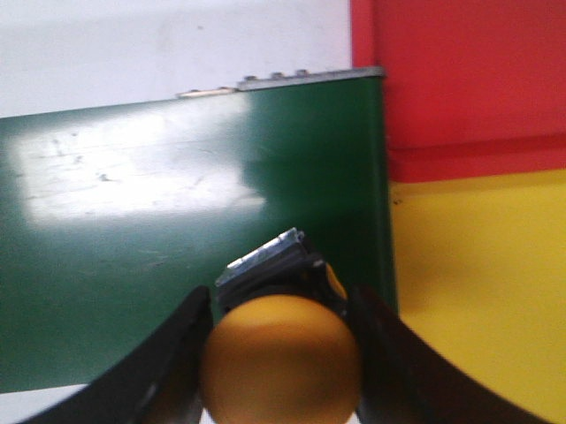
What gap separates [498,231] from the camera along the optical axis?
307 mm

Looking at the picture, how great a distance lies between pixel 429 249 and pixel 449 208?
32mm

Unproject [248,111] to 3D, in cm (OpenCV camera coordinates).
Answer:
(-1.7, -4.8, 23.4)

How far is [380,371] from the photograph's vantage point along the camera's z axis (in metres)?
0.09

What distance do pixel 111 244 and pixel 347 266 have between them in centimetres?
12.8

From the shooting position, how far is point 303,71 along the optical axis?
0.30 meters

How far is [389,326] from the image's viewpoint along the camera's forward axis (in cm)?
9.1

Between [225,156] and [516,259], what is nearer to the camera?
[225,156]

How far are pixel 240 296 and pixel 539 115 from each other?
10.99 inches

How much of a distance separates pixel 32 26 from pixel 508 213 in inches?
13.95

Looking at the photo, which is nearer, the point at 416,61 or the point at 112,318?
the point at 112,318

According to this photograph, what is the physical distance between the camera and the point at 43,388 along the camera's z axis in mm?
240

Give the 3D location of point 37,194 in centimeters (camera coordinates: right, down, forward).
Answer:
(-12.9, -0.4, 23.5)

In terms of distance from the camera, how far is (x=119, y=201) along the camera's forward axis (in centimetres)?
23.6

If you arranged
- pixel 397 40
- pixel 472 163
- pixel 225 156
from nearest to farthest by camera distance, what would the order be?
pixel 225 156, pixel 472 163, pixel 397 40

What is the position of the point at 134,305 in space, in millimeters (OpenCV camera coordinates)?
(-79, 56, 238)

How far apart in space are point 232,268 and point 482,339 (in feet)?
0.82

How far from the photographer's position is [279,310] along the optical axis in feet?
0.31

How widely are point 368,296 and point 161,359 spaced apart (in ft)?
0.17

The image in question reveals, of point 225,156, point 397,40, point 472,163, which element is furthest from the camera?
point 397,40

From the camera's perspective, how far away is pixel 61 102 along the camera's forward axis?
30.4 cm

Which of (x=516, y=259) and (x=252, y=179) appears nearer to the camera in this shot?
(x=252, y=179)

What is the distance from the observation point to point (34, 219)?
235 mm
